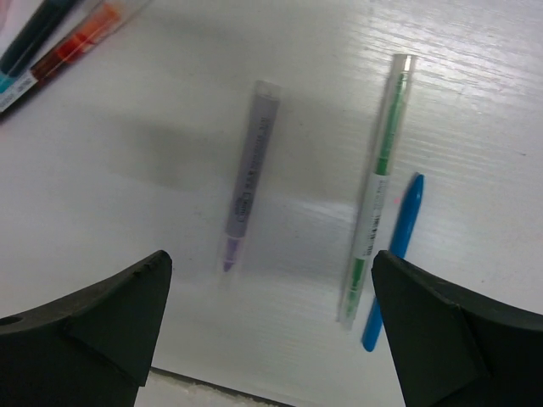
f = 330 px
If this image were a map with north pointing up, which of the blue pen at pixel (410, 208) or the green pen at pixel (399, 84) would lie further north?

The green pen.

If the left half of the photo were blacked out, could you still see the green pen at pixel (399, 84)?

Yes.

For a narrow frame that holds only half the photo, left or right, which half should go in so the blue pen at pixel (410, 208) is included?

Right.

